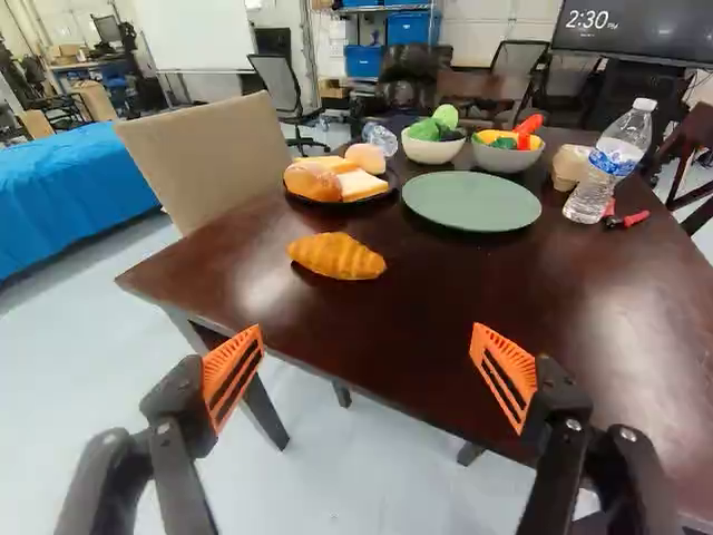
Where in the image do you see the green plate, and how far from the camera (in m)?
[474,201], 0.530 m

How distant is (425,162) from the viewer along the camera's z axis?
0.695 meters

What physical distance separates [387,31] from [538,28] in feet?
5.334

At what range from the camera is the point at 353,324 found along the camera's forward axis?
0.304 meters

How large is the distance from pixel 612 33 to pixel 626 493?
3.529 meters

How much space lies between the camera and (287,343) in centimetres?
28.3

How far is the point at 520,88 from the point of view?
40.50 inches

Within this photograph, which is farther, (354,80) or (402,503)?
(354,80)

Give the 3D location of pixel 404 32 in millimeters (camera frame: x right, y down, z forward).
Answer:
(385, -2478, 2678)

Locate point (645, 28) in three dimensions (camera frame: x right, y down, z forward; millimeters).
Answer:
(2256, -2011, 2003)

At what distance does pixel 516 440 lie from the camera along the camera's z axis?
211 mm

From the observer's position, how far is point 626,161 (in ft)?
1.221

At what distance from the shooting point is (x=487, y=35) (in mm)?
2960

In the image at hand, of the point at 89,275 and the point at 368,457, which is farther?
the point at 89,275

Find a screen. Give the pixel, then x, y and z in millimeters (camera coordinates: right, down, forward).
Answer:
(641, 27), at (2223, -2022, 2010)

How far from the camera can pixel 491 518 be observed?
2.212 feet

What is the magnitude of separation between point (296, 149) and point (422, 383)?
3.274 meters

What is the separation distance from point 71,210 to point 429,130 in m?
1.780

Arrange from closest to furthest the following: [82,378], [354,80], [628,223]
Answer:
[628,223]
[82,378]
[354,80]

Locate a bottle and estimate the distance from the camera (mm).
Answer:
[613,162], 382 mm
